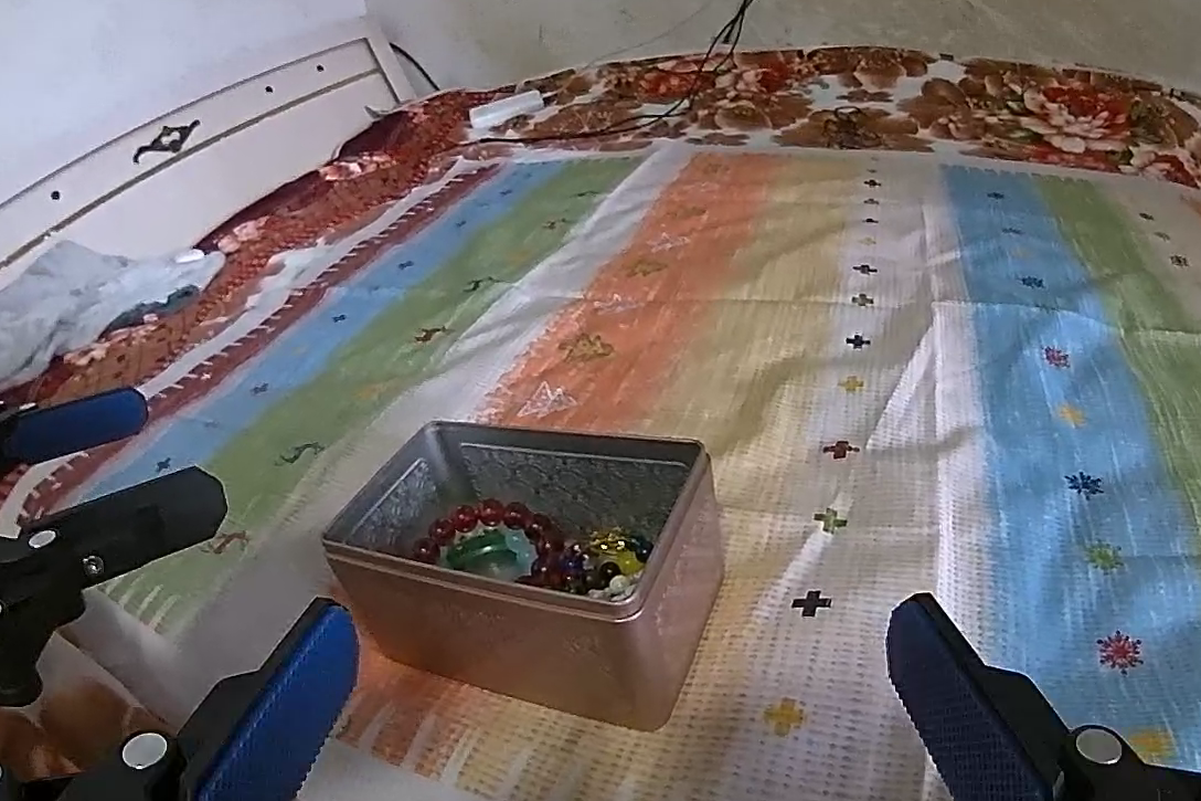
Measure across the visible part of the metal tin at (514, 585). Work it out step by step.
True size ≈ 11.3 cm
Edge pixels: (486, 687), (557, 431)
Size in pixels = √((557 − 486)² + (687 − 431)²) = 266 px
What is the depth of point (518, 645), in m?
0.23
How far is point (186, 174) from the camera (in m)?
0.93
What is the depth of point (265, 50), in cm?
104.8
